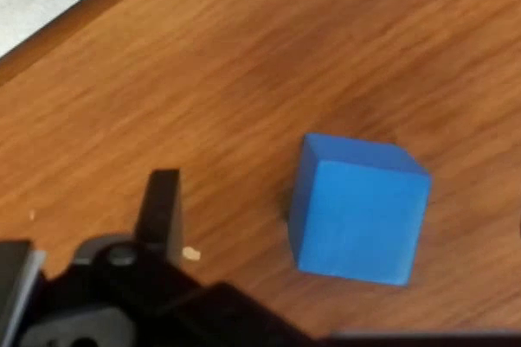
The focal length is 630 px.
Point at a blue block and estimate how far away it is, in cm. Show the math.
Position in the image: (362, 182)
Opposite edges: (346, 277), (371, 142)
Span in pixels = sqrt((371 - 346)^2 + (277 - 142)^2) = 137 px
Real span: about 3.7 cm
Depth = focal length * real span / span in pixels = 630 * 3.7 / 137 = 17.0 cm
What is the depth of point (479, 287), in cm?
19.8
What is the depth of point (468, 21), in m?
0.177
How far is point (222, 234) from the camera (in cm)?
19.3
